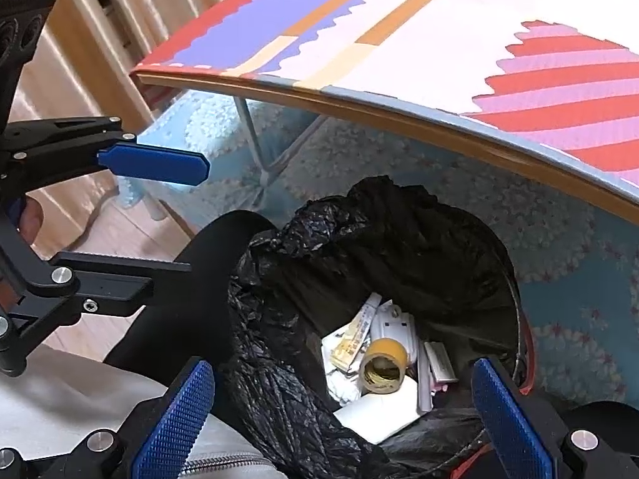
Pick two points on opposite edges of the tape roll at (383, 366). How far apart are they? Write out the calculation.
Real span ≈ 5.0 cm
Edges: (380, 393), (386, 338)
Span in pixels = √((386 − 380)² + (393 − 338)²) = 55 px
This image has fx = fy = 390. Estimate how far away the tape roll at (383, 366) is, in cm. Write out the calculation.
Distance = focal length × real span / span in pixels = 390 × 5.0 / 55 = 35.5 cm
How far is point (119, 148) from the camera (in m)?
0.16
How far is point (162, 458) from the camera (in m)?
0.07
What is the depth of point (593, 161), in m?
0.15
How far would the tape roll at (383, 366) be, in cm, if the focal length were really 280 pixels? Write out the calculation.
Distance = focal length × real span / span in pixels = 280 × 5.0 / 55 = 25.5 cm
